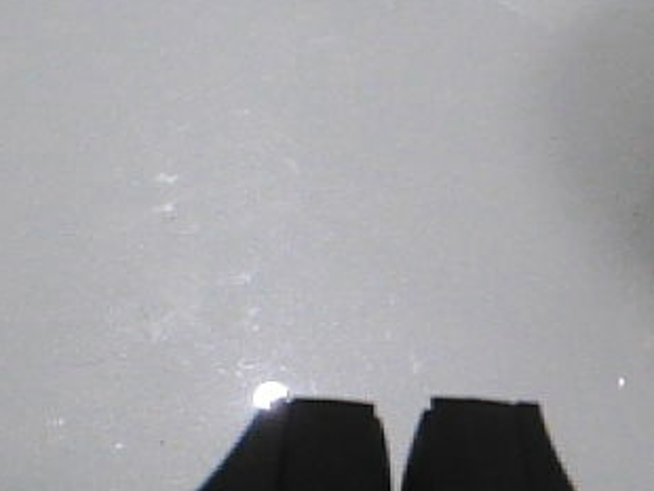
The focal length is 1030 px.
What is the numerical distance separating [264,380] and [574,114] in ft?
0.610

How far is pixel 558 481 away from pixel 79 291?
30.6cm

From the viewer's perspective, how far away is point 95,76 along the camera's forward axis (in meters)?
0.455

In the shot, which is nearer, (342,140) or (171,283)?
(171,283)

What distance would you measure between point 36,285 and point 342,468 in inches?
11.91

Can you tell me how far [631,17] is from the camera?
486mm

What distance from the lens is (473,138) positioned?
1.422ft

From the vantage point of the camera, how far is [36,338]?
1.209ft

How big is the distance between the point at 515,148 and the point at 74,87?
0.189 metres

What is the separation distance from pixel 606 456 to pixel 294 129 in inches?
7.35

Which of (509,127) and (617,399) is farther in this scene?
(509,127)

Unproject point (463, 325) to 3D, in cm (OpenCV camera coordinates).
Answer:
(4.9, 2.9, 37.2)

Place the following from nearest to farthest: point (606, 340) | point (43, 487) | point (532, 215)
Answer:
point (43, 487) < point (606, 340) < point (532, 215)

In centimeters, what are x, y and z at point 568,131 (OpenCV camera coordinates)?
(10.3, -4.9, 43.7)

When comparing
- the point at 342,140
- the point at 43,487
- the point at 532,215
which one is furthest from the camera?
the point at 342,140

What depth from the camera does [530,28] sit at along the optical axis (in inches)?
18.92

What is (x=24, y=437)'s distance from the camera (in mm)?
345

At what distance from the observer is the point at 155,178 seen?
0.417m

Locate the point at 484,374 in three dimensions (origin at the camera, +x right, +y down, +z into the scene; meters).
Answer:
(0.055, 0.045, 0.359)

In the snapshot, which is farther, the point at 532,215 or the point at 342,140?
the point at 342,140

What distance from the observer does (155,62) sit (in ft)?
1.517

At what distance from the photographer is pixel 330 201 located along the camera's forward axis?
410mm
